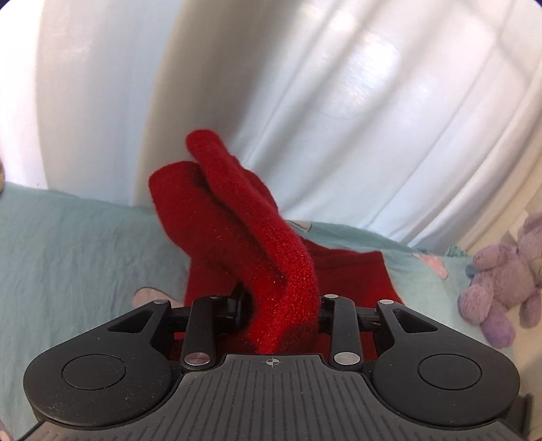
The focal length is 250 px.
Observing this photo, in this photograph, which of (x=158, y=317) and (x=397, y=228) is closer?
(x=158, y=317)

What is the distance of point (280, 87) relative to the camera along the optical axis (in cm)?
29.1

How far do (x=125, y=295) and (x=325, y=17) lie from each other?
15.99 inches

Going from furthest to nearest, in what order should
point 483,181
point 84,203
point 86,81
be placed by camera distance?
point 483,181 → point 84,203 → point 86,81

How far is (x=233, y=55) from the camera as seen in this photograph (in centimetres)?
24.5

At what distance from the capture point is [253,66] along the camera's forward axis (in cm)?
26.6

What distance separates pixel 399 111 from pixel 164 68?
13.46 inches

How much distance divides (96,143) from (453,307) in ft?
2.533

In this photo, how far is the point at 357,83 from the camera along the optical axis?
0.971 feet

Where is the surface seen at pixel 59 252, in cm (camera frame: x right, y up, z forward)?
(-27.6, -3.6, 24.1)

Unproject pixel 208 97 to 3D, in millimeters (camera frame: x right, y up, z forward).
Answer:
(-78, 156, 278)

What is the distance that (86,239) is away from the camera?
27.3cm

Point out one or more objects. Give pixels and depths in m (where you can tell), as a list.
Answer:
- garment (244, 217)
- purple plush toy (504, 281)
- sheet (68, 265): 0.238 m

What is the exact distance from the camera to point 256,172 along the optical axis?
0.385 m

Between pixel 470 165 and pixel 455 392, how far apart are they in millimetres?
574

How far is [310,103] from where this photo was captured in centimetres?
31.0

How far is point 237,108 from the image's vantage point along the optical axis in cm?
30.8

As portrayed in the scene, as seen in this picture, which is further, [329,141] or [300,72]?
[329,141]
